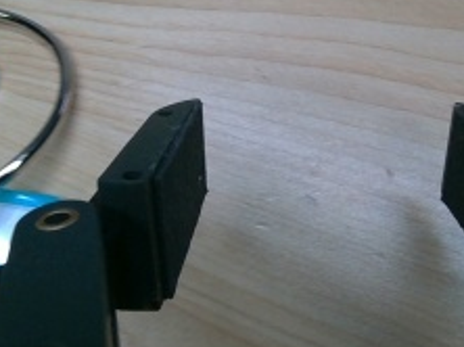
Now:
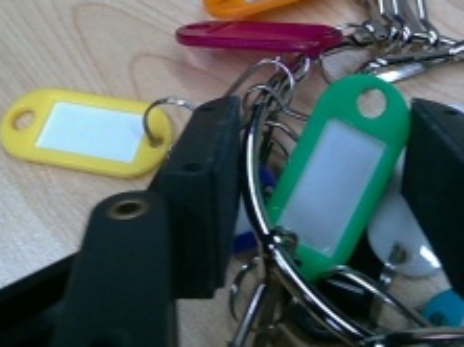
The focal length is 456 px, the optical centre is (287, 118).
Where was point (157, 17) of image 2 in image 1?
out of view
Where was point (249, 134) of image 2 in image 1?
out of view
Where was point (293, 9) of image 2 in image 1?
out of view
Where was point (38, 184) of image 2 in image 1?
out of view
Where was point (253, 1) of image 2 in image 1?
out of view
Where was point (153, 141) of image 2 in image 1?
out of view
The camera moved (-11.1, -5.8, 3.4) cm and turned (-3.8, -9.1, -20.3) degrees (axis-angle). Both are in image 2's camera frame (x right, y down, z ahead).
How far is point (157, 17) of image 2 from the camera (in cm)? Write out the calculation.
Same point in image 1: out of view, so can't triangulate
Depth by eye: about 14.1 cm
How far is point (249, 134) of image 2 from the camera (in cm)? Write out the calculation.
Same point in image 1: out of view, so can't triangulate
Depth by eye: about 9.7 cm
